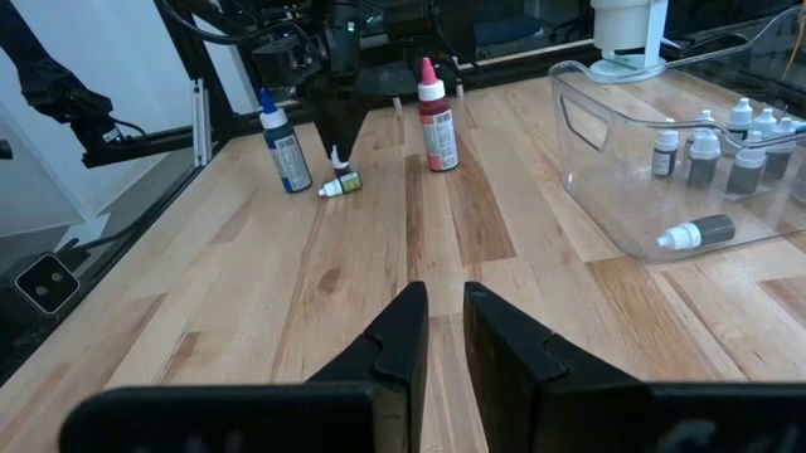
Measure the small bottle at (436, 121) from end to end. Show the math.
Real size ≈ 11.9 cm
Edge pixels: (426, 58), (445, 169)
Size in pixels = √((445 - 426)² + (169 - 58)²) = 113 px
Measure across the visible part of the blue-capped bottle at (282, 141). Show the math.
Real size ≈ 11.9 cm
Edge pixels: (262, 91), (301, 190)
Size in pixels = √((301 - 262)² + (190 - 91)²) = 106 px
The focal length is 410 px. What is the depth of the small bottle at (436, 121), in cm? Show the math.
Depth = focal length · real size / size in pixels = 410 · 11.9 / 113 = 43.2 cm
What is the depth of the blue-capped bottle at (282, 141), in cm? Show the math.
Depth = focal length · real size / size in pixels = 410 · 11.9 / 106 = 46.0 cm
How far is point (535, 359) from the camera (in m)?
0.064
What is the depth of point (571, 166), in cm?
37.5
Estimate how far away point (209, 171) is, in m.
0.624
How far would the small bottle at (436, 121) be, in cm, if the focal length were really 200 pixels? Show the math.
Depth = focal length · real size / size in pixels = 200 · 11.9 / 113 = 21.1 cm
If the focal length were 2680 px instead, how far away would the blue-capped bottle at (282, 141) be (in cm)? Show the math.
Depth = focal length · real size / size in pixels = 2680 · 11.9 / 106 = 300.9 cm
